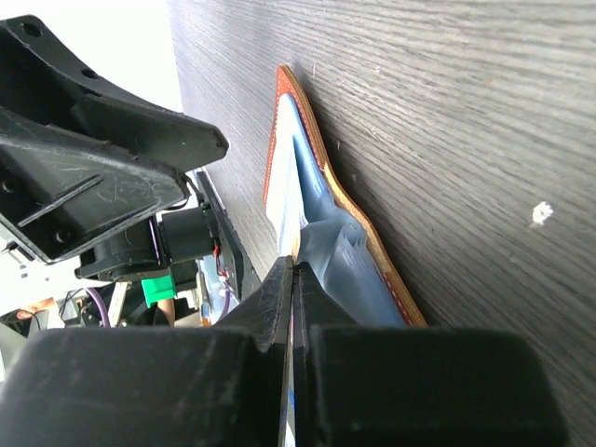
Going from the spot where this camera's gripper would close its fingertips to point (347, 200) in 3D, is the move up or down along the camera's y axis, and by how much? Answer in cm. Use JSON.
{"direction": "up", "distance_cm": 2.6}

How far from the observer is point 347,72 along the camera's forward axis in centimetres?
12.1

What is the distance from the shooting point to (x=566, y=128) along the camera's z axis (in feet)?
0.20

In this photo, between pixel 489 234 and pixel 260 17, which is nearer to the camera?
pixel 489 234

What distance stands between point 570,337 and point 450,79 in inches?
2.32

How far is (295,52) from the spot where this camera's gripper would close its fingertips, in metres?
0.09

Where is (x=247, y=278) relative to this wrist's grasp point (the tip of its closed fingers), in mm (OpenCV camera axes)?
(-51, 39, 225)

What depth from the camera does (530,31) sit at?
0.06 meters

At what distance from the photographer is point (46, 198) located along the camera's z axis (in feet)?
0.54

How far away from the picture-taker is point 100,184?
0.15 meters

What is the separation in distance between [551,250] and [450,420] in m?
0.05

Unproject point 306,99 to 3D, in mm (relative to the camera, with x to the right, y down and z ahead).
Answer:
(3, -50, 148)

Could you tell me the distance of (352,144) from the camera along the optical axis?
12.8 centimetres

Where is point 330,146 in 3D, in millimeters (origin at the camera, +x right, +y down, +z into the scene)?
(12, -30, 144)

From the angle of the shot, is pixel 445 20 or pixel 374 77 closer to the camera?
pixel 445 20

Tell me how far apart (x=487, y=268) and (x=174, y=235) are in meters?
0.38

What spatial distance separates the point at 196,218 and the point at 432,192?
1.204ft

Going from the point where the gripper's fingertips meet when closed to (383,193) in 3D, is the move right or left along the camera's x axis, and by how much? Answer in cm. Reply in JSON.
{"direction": "right", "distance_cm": 3.0}

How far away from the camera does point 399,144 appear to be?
104mm

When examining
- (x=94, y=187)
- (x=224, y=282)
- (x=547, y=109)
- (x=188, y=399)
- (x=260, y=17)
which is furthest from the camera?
(x=224, y=282)

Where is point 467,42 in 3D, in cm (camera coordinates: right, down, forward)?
(3.6, -3.8, 7.6)

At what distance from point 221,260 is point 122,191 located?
12.49 inches

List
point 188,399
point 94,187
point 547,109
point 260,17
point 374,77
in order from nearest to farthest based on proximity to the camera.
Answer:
point 188,399 < point 547,109 < point 374,77 < point 94,187 < point 260,17

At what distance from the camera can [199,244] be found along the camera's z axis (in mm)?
426

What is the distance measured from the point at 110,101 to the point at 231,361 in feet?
0.59

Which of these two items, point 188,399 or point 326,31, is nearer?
point 188,399

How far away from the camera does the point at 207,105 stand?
0.38 metres
